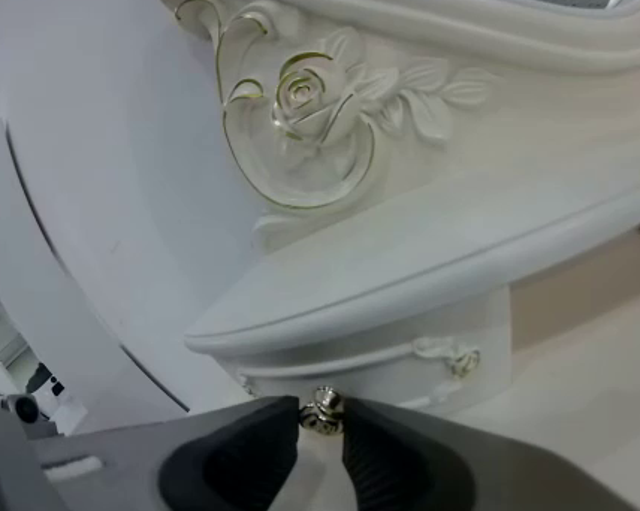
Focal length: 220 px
Q: Compute the depth of the curved shelf seen at (441, 266) in camera coordinates. Answer in millimeters.
A: 61 millimeters
Q: If I'm looking through this camera, how far away is point (272, 247)? Answer in millimeters.
A: 233 millimeters
Q: Is point (371, 321) located more distant from the camera compared to point (139, 186)?
A: no
Q: Depth to point (444, 350), please. Answer in millimeters.
A: 88 millimeters
Q: I need to know: is point (247, 365) over 200 millimeters from the camera?
A: no
Q: From the camera, how far is point (528, 341)? Answer in millimeters.
A: 103 millimeters
Q: quick q: point (459, 350) under 40 millimeters from the cam?
A: no
Q: So how far is point (459, 350) from the curved shelf seen at (441, 266)? Answer in millimeters.
A: 57 millimeters
